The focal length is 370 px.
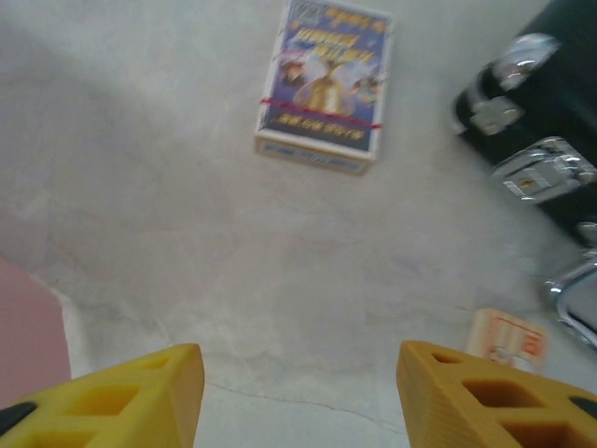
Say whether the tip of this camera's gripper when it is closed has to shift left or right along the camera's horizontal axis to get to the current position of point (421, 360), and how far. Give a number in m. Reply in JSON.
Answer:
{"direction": "right", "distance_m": 0.025}

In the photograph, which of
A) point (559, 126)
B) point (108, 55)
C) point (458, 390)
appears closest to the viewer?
point (458, 390)

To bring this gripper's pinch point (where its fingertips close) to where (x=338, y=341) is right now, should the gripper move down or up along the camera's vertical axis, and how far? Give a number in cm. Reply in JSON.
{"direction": "down", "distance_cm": 2.0}

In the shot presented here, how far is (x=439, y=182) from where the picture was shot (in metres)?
0.198

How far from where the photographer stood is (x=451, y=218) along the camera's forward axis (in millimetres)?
194

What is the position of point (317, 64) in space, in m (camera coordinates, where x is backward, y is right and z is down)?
(-0.185, 0.012, -0.081)

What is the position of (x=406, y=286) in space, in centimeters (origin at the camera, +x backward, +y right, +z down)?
(-18.3, 5.6, 3.0)

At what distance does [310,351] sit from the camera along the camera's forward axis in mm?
171

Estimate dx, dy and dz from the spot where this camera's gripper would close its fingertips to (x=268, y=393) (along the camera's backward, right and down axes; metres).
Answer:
(-0.072, -0.013, 0.041)

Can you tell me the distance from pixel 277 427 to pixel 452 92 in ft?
0.660

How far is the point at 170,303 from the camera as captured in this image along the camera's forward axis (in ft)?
0.553

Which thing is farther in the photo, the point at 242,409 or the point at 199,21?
the point at 199,21

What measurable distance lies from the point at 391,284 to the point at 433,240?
33mm

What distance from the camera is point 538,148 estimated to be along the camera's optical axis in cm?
16.1

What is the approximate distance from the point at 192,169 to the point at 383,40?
12.1 centimetres

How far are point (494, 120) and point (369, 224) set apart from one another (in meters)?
0.075

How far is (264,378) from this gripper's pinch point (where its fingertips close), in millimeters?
82

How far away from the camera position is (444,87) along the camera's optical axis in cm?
21.3

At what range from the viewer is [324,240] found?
184mm

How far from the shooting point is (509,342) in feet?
0.551

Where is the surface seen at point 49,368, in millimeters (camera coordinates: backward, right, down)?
(-157, -105, 62)

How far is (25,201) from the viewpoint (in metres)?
0.172

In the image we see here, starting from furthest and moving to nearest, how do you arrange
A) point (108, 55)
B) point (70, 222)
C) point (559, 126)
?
point (108, 55), point (70, 222), point (559, 126)

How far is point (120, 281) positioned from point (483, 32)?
9.94 inches

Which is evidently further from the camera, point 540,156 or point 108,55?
point 108,55

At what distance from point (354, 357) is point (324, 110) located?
0.119 m

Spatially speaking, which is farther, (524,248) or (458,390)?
(524,248)
